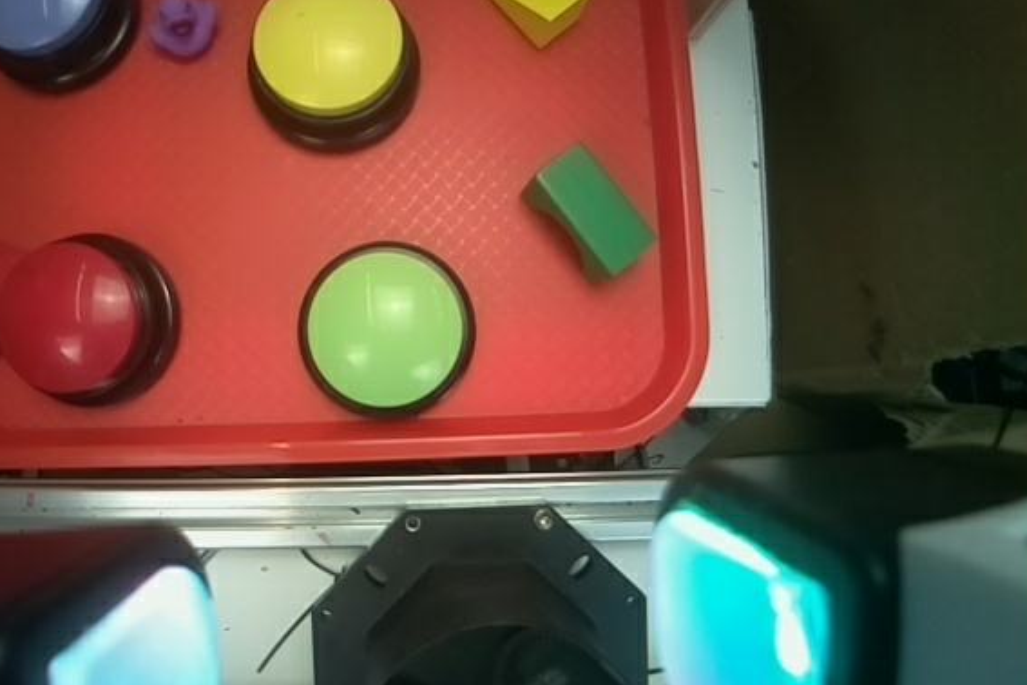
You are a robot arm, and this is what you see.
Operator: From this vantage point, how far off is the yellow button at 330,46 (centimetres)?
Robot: 29 cm.
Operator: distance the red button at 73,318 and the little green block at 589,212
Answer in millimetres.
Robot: 260 mm.
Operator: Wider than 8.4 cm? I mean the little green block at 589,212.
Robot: No.
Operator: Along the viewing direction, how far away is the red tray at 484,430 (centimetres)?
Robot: 31 cm.
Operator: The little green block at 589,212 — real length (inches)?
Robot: 3 in.
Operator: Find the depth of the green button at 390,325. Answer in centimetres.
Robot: 28 cm.
